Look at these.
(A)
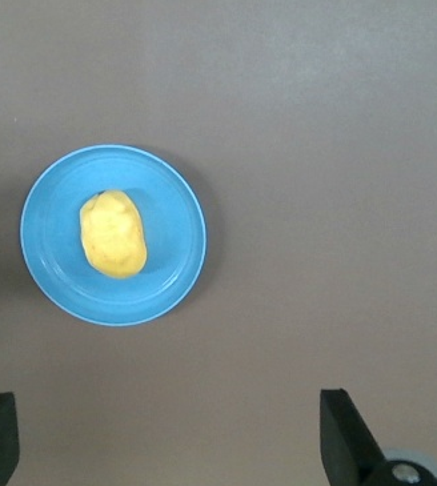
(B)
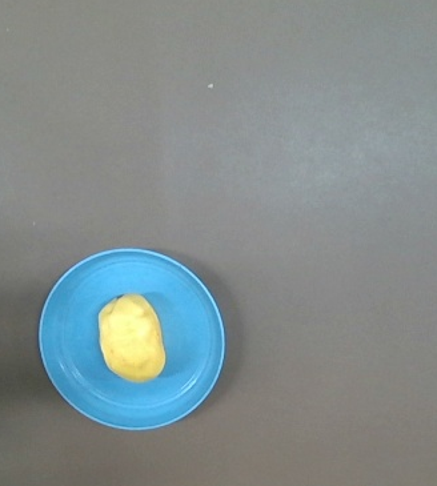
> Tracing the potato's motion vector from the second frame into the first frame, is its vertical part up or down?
up
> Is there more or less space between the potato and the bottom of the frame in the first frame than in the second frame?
more
